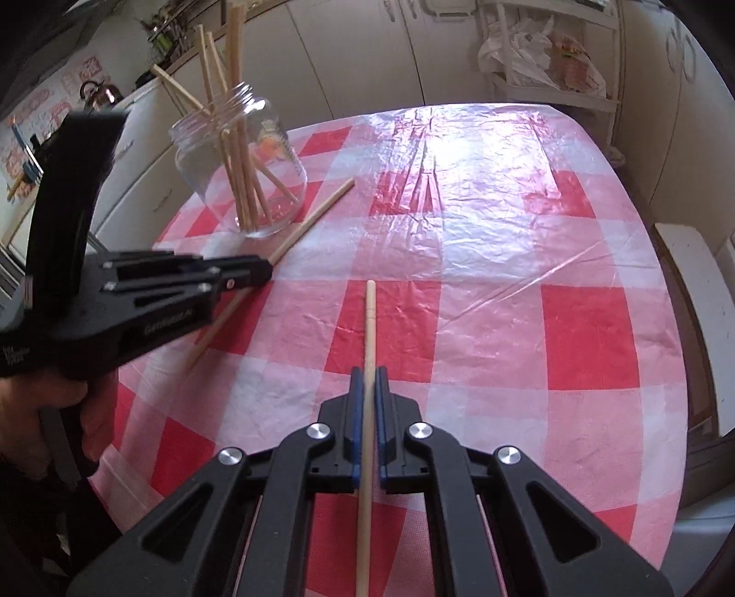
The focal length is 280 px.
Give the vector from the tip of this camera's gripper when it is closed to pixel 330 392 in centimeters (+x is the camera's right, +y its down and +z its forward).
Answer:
(-2.1, 0.5, 0.5)

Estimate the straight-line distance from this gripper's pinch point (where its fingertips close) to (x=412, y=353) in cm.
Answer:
2.5

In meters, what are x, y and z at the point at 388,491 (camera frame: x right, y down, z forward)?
(0.005, 0.053, 0.069)

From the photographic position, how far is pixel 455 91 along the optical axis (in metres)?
0.732

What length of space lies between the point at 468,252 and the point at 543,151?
14.5 centimetres

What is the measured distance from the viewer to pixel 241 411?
0.140 meters

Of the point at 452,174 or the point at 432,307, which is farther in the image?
the point at 452,174

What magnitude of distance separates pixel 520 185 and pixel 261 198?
0.632ft

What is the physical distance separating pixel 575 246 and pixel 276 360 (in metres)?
0.191

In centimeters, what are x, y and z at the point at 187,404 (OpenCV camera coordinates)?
(-12.1, 6.4, 15.1)

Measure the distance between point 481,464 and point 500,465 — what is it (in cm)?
1.1

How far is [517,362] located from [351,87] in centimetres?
110.6

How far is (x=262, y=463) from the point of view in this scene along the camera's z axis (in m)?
0.071

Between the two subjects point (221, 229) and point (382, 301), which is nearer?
point (382, 301)

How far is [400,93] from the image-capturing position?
804mm

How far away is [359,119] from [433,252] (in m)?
0.249

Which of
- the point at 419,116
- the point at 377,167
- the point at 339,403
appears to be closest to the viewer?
the point at 339,403

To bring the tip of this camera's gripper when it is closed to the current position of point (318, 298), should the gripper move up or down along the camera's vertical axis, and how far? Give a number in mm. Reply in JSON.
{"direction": "up", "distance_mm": 42}

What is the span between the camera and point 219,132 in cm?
13.5

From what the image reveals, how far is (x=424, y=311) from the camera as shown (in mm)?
145

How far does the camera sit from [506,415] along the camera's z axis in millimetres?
106

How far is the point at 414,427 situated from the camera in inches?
3.19

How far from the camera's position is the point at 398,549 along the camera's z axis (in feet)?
0.282

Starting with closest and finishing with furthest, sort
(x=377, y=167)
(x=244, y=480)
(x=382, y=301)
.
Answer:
1. (x=244, y=480)
2. (x=382, y=301)
3. (x=377, y=167)

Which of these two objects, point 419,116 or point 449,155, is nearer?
point 449,155

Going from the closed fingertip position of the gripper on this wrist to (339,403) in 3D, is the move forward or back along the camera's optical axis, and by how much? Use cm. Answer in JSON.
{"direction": "back", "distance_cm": 3.2}

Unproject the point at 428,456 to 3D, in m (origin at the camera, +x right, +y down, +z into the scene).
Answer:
(0.017, 0.042, 0.071)
